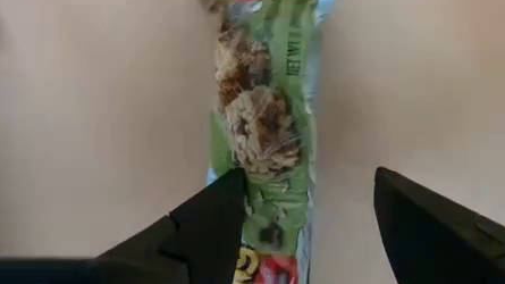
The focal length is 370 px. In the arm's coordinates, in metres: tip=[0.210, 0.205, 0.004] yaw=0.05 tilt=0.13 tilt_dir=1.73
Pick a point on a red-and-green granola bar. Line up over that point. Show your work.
Red-and-green granola bar: at (270, 108)
Going straight down, the gripper lands at: (308, 181)
Gap right in the image ≈ -0.011 m
Gap up in the image ≈ 0.024 m
Image right, in the arm's axes = (cos(yaw), sin(yaw)) = (cos(0.05), sin(0.05)) = (0.999, 0.050)
Image up, in the arm's axes = (-sin(yaw), cos(yaw)) = (-0.050, 0.999)
Move = gap right · image right + gap up · image up = -0.011 · (0.999, 0.050) + 0.024 · (-0.050, 0.999) = (-0.012, 0.023) m
Target = tip + move = (0.210, 0.205) + (-0.012, 0.023) = (0.198, 0.228) m
Distance to move = √((-0.012)² + 0.023²) = 0.026 m
Lined up before the move (within 0.02 m)? 0.026 ≥ 0.02, so no
